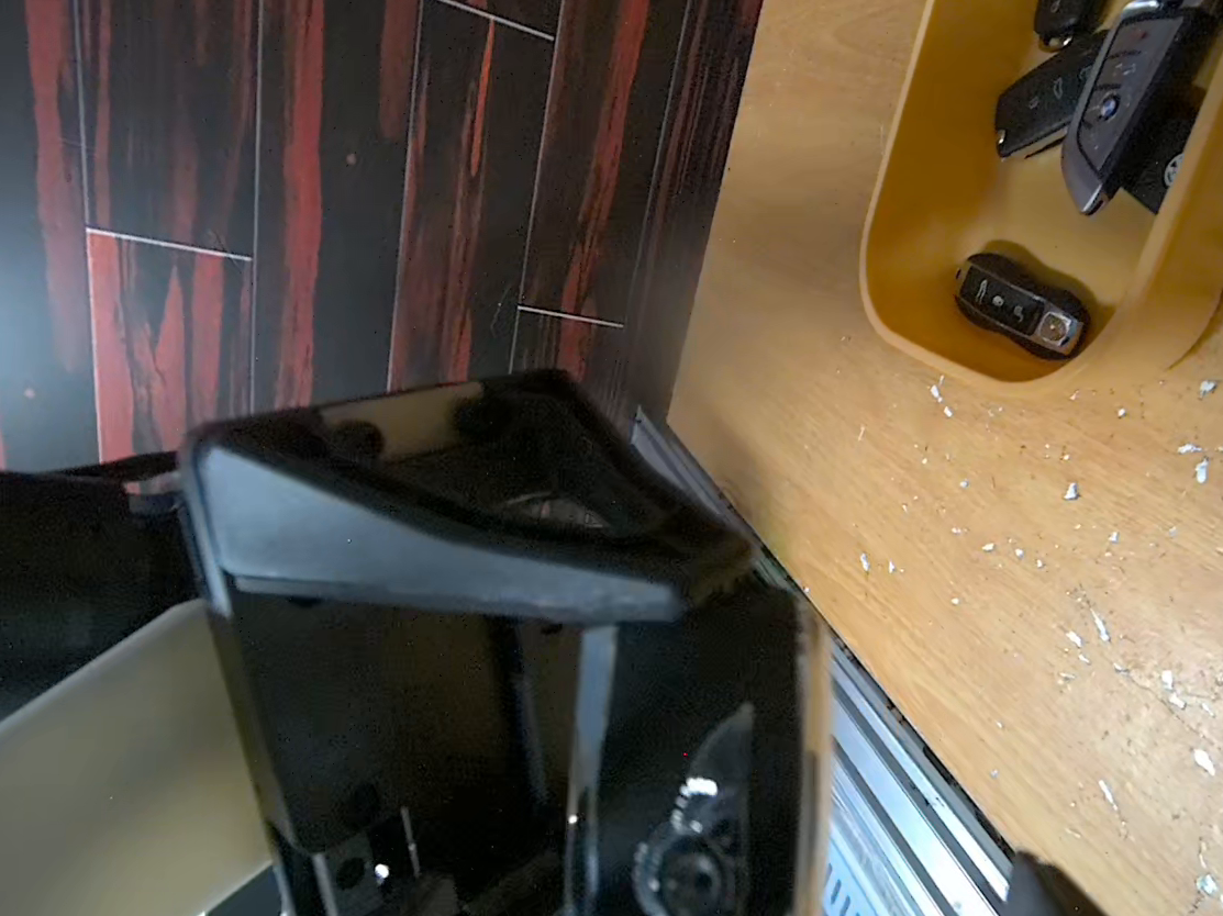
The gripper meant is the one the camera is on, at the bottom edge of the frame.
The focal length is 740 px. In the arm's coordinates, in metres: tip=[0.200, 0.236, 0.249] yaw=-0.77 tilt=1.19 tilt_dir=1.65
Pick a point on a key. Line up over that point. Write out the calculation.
Key: at (1164, 32)
Spot straight below the gripper: (716, 910)
Error right in the image ~ -0.044 m (measured parallel to the ground, though from here the point appears right of the landing spot)
Error up in the image ~ 0.247 m
Image right, in the arm's axes = (cos(yaw), sin(yaw)) = (cos(-0.77), sin(-0.77)) = (0.718, -0.696)
Image up, in the arm's axes = (-sin(yaw), cos(yaw)) = (0.696, 0.718)
Move = error right * image right + error up * image up = -0.044 * (0.718, -0.696) + 0.247 * (0.696, 0.718) = (0.140, 0.208) m
New position = tip + move = (0.200, 0.236) + (0.140, 0.208) = (0.340, 0.444) m
Distance to move = sqrt(0.140**2 + 0.208**2) = 0.251 m
Lined up already (within 0.02 m)? 0.251 >= 0.02, so no
